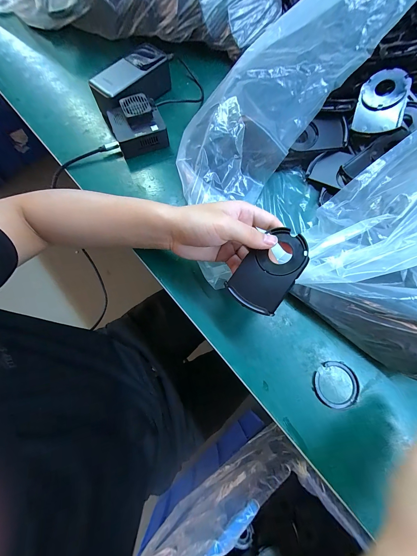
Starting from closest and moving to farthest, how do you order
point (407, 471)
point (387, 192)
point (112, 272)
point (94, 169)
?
point (407, 471) → point (387, 192) → point (94, 169) → point (112, 272)

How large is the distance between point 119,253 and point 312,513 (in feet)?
3.804

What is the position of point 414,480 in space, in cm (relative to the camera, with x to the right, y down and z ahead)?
(16.1, 15.9, 18.8)

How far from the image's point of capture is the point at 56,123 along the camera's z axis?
0.408 meters

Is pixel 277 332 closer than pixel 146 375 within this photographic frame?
Yes

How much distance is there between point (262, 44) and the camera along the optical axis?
1.187 ft

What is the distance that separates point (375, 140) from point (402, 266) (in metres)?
0.204

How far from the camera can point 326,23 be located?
366 millimetres

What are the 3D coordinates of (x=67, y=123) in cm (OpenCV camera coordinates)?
(-23.6, -25.8, 40.2)

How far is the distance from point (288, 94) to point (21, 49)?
515 mm

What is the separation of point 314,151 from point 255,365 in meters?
0.318

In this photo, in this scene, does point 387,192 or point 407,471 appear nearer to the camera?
point 407,471

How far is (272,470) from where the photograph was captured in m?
0.505

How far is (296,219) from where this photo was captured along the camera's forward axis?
0.355 m

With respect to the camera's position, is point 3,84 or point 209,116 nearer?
point 209,116

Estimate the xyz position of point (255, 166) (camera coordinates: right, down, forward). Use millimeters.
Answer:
(67, -158, 340)

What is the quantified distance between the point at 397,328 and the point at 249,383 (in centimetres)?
16.4

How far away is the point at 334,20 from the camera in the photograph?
1.203ft

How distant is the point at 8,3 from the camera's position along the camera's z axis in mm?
439

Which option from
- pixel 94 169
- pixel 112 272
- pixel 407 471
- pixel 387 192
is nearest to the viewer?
pixel 407 471

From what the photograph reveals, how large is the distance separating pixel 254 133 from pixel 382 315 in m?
0.269

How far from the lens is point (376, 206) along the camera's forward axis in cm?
28.0

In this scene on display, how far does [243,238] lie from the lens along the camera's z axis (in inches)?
9.23
